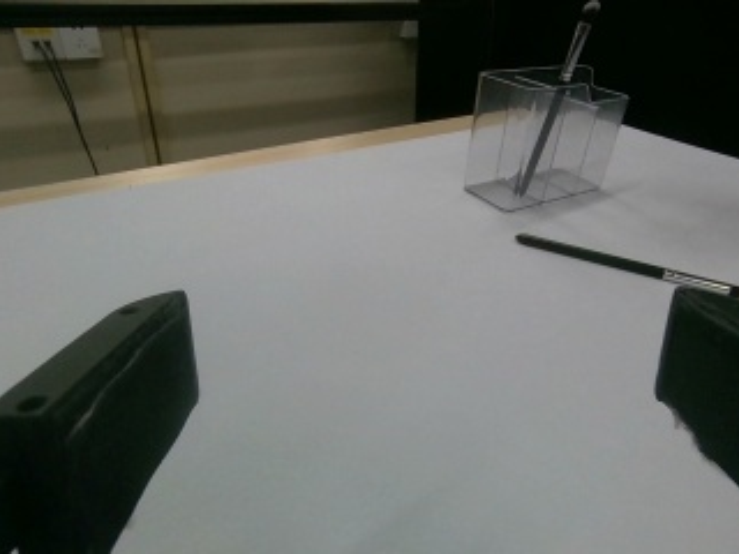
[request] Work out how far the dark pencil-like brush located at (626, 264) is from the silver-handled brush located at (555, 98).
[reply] A string stretched from the dark pencil-like brush located at (626, 264) to the silver-handled brush located at (555, 98) would measure 13.5 cm.
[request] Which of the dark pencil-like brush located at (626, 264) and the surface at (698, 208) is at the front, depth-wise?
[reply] In the depth comparison of the dark pencil-like brush located at (626, 264) and the surface at (698, 208), the closer one is the dark pencil-like brush located at (626, 264).
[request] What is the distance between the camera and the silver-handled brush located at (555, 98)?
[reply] The camera's distance to the silver-handled brush located at (555, 98) comes out to 37.3 cm.
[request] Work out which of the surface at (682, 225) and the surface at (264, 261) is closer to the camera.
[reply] In the comparison between the surface at (682, 225) and the surface at (264, 261), the closer to the camera is the surface at (264, 261).
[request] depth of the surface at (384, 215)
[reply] The surface at (384, 215) appears at a camera distance of 39.8 cm.
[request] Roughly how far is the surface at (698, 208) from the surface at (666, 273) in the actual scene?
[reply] The surface at (698, 208) and the surface at (666, 273) are 14.7 cm apart.
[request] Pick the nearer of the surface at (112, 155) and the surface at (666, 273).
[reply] Between the surface at (112, 155) and the surface at (666, 273), the lens is nearest to the surface at (666, 273).
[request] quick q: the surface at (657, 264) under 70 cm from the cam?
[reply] Yes.
